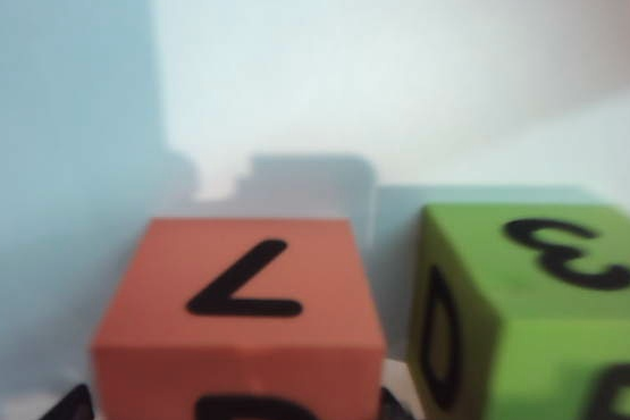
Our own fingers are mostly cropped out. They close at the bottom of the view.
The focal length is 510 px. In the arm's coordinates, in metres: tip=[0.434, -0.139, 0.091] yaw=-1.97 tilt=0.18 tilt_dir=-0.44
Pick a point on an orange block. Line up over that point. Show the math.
Orange block: pixel (238, 339)
Spot straight below the gripper: (231, 406)
Offset right in the image ≈ 0.002 m
Offset up in the image ≈ 0.017 m
Image right, in the arm's axes = (cos(yaw), sin(yaw)) = (cos(-1.97), sin(-1.97)) = (-0.389, -0.921)
Image up, in the arm's axes = (-sin(yaw), cos(yaw)) = (0.921, -0.389)
Move = offset right · image right + offset up · image up = 0.002 · (-0.389, -0.921) + 0.017 · (0.921, -0.389) = (0.015, -0.008) m
Target = tip + move = (0.434, -0.139) + (0.015, -0.008) = (0.449, -0.147) m
Distance to move = √(0.015² + (-0.008)²) = 0.017 m
Lined up before moving (within 0.02 m)? 0.017 < 0.02, so yes
